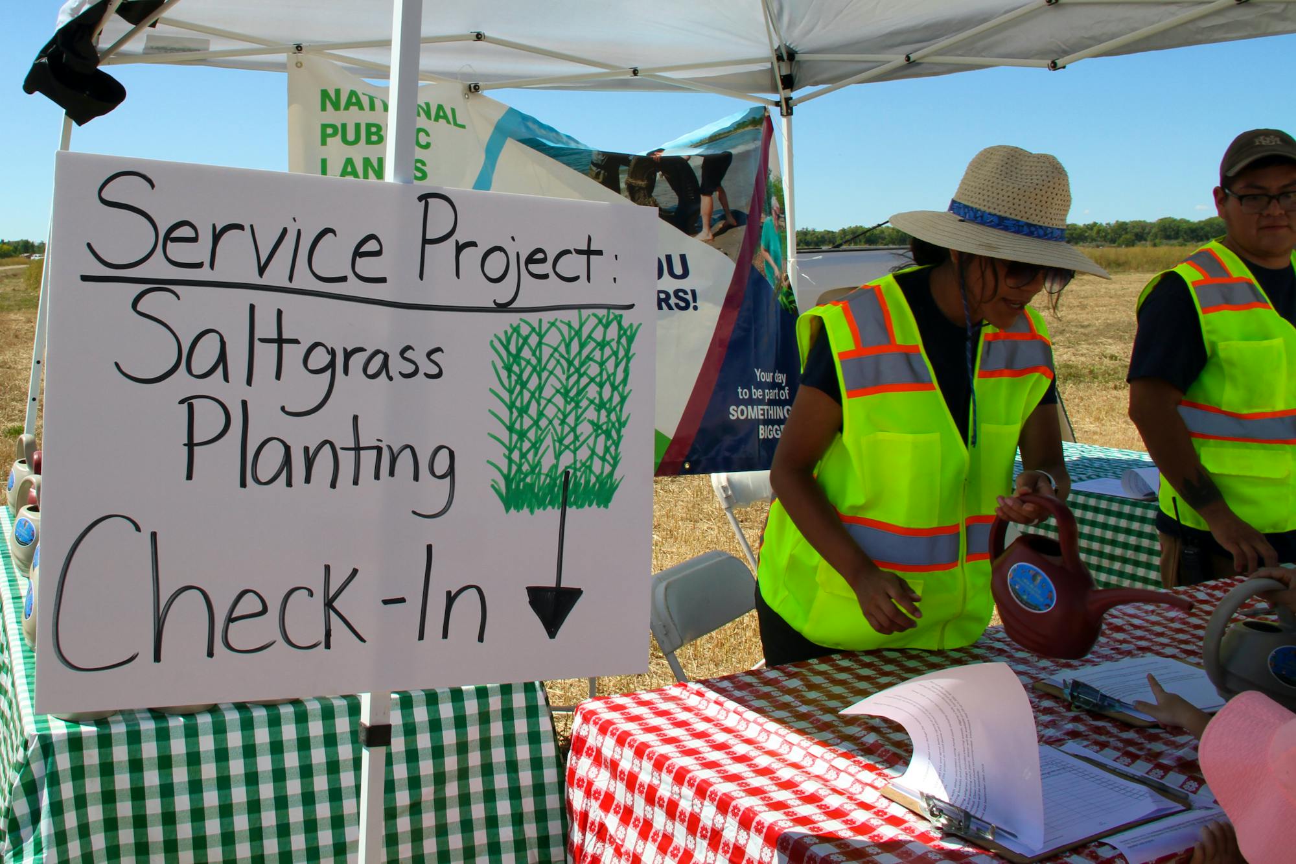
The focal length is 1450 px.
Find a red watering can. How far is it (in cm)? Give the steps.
Location: (1055, 589)
Opposite edges: (990, 537), (1101, 625)
Size in pixels = √((1101 - 990)² + (625 - 537)²) = 142 px
True size ≈ 17.4 cm
Distance = focal length × true size / size in pixels = 1450 × 17.4 / 142 = 177.7 cm
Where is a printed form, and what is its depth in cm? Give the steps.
Location: (1003, 761)
Opposite edges: (881, 691), (1177, 811)
Size in pixels = √((1177 - 881)² + (811 - 691)²) = 319 px
True size ≈ 32.0 cm
Distance = focal length × true size / size in pixels = 1450 × 32.0 / 319 = 145.5 cm
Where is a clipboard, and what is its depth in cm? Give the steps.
Location: (987, 830)
Opposite edges: (884, 796), (1190, 807)
Size in pixels = √((1190 - 884)² + (807 - 796)²) = 306 px
True size ≈ 30.4 cm
Distance = focal length × true size / size in pixels = 1450 × 30.4 / 306 = 144.1 cm
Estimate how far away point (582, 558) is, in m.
1.530
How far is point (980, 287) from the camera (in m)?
1.866
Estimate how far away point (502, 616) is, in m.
1.498
